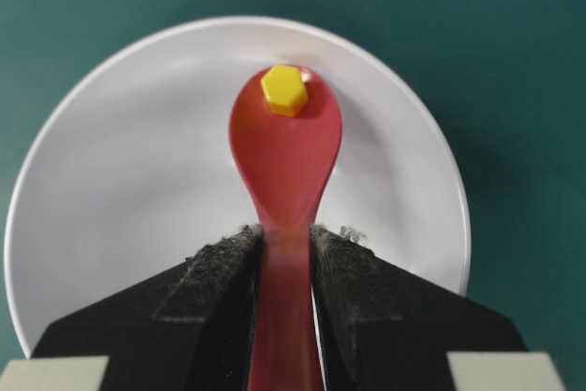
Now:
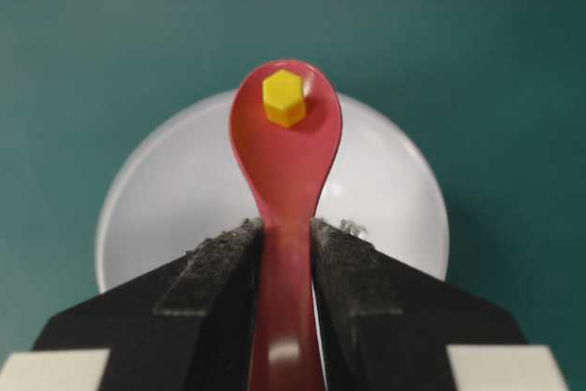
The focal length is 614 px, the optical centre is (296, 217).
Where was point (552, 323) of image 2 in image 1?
out of view
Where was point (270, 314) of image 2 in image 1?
moved
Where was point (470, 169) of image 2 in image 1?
[510, 99]
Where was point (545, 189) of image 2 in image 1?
out of view
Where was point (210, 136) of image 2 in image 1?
[154, 79]
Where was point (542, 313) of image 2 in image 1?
[577, 303]
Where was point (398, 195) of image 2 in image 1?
[407, 172]
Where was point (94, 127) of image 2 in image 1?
[19, 23]
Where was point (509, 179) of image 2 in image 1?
[560, 116]
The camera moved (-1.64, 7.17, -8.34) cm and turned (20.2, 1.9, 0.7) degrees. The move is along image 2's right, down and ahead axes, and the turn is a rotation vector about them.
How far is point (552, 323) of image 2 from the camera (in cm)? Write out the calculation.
In image 1: out of view, so can't triangulate
Depth ≈ 30.9 cm
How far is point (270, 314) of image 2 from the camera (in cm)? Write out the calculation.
In image 1: it moved, so can't triangulate
Depth ≈ 15.4 cm
